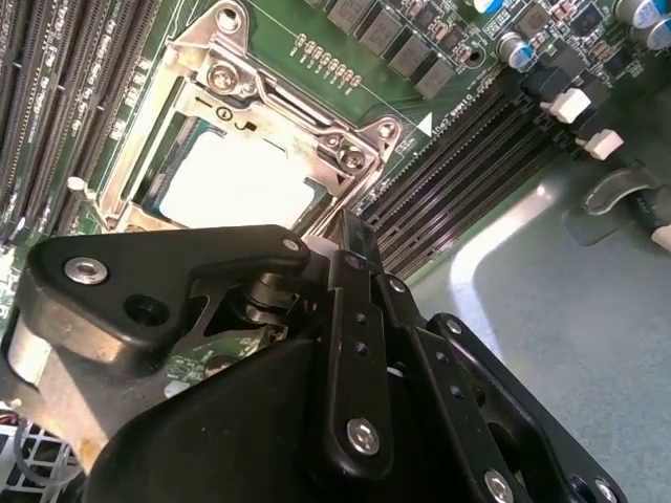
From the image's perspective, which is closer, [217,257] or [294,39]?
[217,257]

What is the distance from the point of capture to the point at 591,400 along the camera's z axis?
119mm

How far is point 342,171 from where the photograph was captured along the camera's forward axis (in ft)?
0.450

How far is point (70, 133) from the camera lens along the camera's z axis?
124 mm

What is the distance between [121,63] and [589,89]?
13.5 cm

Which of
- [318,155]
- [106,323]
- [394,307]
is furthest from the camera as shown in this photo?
[318,155]

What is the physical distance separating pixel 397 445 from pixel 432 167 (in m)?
0.099

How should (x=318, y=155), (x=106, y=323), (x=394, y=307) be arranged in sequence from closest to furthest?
(x=106, y=323) → (x=394, y=307) → (x=318, y=155)

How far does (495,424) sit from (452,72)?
0.093 meters

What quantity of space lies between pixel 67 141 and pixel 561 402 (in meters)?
0.170

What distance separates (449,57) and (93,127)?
0.107 meters

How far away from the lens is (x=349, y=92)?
0.124 metres

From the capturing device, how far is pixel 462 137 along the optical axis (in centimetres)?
13.7

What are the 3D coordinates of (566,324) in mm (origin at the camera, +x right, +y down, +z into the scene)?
(75, 24, 133)

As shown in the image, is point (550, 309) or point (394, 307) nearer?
point (394, 307)

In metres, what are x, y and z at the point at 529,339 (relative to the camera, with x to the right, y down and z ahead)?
(0.067, 0.030, 0.141)

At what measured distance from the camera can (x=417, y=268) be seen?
181 millimetres

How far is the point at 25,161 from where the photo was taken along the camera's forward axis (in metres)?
0.128

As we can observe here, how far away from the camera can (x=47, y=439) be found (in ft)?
0.762

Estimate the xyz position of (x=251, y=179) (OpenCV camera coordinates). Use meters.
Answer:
(-0.027, -0.023, 0.134)

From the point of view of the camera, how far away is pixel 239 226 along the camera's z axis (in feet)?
0.342

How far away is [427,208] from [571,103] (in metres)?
0.059

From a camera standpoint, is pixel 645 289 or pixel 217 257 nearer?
pixel 217 257
